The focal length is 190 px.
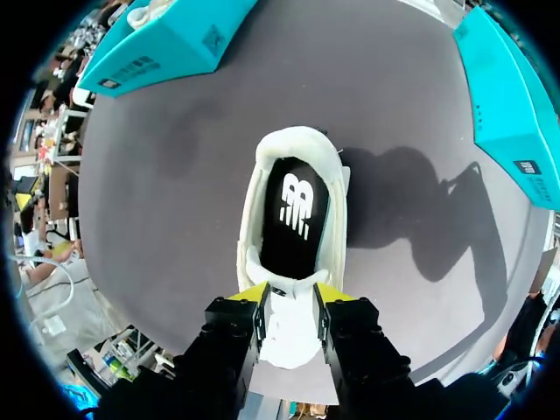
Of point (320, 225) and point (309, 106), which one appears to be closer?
point (320, 225)

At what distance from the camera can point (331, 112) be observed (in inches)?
7.46

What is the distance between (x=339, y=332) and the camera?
7.0 cm

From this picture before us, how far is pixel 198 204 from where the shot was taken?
227mm

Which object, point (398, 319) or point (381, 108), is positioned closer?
point (381, 108)

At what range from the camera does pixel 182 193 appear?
228 millimetres

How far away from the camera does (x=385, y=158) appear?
0.190 m

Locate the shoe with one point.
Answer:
(254, 220)

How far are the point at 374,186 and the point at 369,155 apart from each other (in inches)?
1.46

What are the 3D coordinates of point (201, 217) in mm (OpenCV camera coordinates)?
(-123, 3, 229)

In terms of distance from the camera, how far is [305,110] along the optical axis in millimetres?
193

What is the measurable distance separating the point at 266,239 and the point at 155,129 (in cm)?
26.6

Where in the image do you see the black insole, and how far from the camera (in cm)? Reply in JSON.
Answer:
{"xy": [296, 214], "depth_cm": 17.3}

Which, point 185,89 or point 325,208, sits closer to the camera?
point 325,208

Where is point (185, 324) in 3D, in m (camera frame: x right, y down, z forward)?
(-0.213, 0.216, 0.273)

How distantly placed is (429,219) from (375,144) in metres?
0.119

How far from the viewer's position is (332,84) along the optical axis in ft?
0.599

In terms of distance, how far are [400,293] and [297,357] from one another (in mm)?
163

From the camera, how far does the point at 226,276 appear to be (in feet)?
0.781
